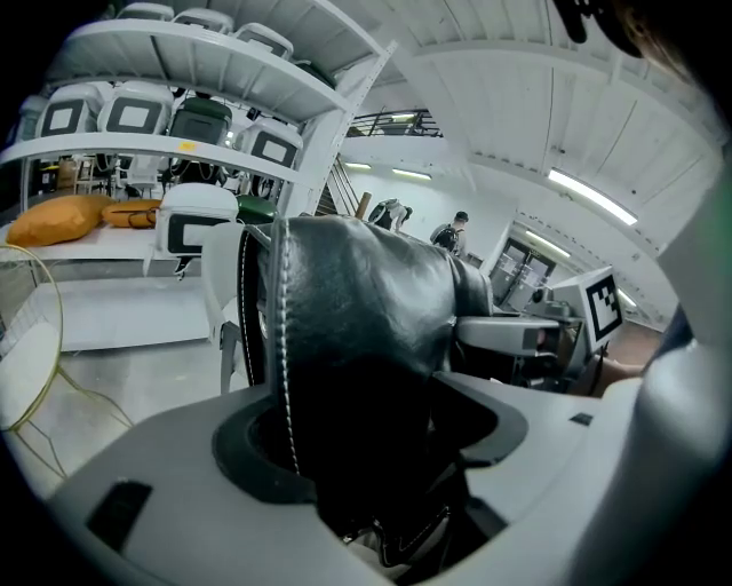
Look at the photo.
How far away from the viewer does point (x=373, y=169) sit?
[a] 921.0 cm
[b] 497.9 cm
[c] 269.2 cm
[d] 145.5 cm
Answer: [b]
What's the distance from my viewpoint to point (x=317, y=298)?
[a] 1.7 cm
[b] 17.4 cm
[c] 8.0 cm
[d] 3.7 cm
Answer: [c]
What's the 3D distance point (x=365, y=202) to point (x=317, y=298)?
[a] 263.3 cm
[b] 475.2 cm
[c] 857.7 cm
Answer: [b]
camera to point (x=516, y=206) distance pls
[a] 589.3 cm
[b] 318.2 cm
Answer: [b]
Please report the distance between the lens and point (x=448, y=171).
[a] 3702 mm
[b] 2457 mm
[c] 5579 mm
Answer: [a]
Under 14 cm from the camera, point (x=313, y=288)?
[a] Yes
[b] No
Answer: [a]
